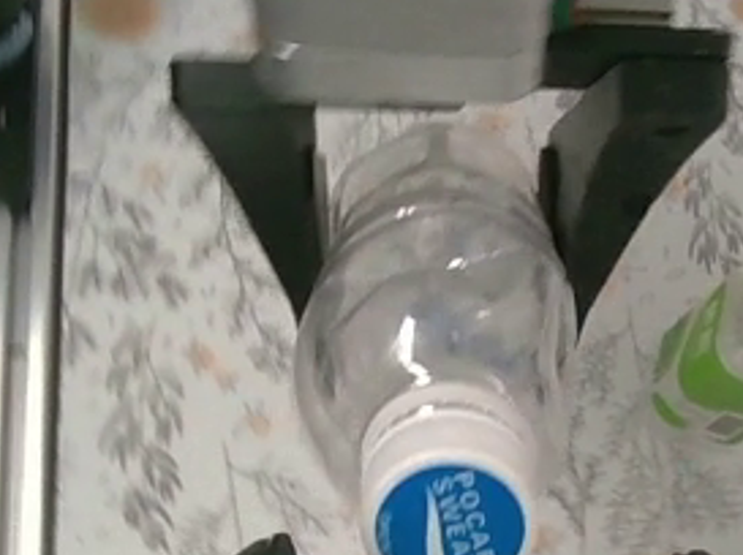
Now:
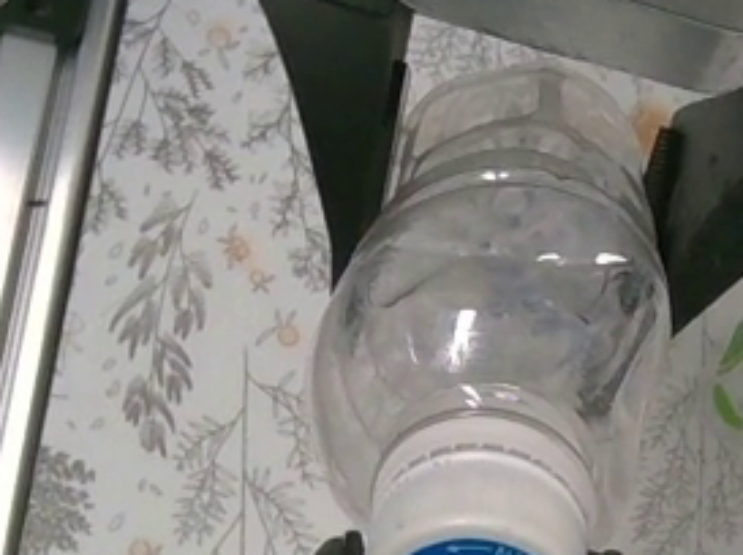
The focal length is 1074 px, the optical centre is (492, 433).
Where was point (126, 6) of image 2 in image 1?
[66, 167]
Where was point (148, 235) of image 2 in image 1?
[119, 359]
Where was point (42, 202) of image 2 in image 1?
[20, 350]
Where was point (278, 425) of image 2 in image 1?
[266, 505]
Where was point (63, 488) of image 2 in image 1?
out of view
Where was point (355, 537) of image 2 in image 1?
moved
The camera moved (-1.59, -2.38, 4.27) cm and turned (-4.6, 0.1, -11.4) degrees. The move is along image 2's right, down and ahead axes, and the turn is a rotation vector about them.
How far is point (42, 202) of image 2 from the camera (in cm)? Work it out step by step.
Match in image 1: (20, 350)
Lens distortion: small
With the camera's turn undone = (20, 350) rotated by (4.6, -0.1, 11.4) degrees = (46, 169)
Disparity in y = 169 - 202 = -33 px
Pixels from centre = 169 - 433 = -264 px
Depth = (focal length * move down - pixels from centre * move ahead) / disparity = (1074 * (-2.38) - (-264) * 4.27) / (-33) = (-2556.12 - (-1127.28)) / (-33) = -1428.84 / (-33) = 43.3 cm
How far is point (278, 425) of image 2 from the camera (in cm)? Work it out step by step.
Match in image 1: (266, 505)
Lens distortion: small
With the camera's turn undone = (266, 505) rotated by (4.6, -0.1, 11.4) degrees = (263, 373)
Disparity in y = 373 - 425 = -52 px
Pixels from centre = 373 - 433 = -60 px
Depth = (focal length * move down - pixels from centre * move ahead) / disparity = (1074 * (-2.38) - (-60) * 4.27) / (-52) = (-2556.12 - (-256.2)) / (-52) = -2299.92 / (-52) = 44.2 cm
